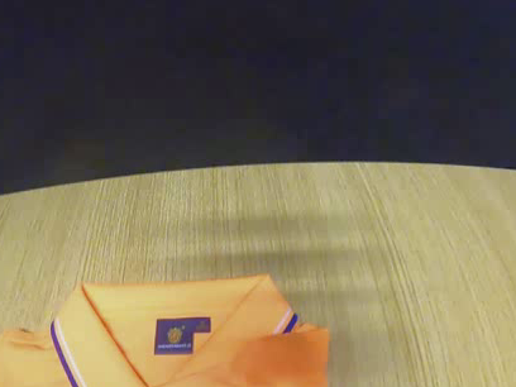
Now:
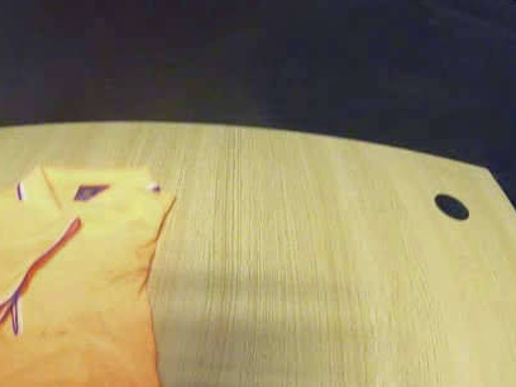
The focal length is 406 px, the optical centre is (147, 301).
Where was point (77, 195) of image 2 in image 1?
[159, 341]
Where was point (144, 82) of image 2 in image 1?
[218, 102]
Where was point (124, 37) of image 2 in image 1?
[176, 26]
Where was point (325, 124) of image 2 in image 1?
[476, 150]
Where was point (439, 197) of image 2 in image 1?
out of view
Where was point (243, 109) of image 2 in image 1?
[373, 134]
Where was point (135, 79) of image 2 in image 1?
[203, 97]
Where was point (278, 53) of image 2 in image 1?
[432, 50]
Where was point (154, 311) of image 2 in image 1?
out of view
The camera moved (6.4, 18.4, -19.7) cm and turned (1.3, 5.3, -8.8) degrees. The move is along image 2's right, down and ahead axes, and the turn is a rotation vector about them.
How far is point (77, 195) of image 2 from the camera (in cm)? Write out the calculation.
Match in image 1: (159, 341)
Lens distortion: too large to triangulate
Depth ≈ 47.9 cm
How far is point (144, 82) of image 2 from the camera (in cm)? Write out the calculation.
Match in image 1: (218, 102)
Lens distortion: too large to triangulate
Depth ≈ 51.4 cm
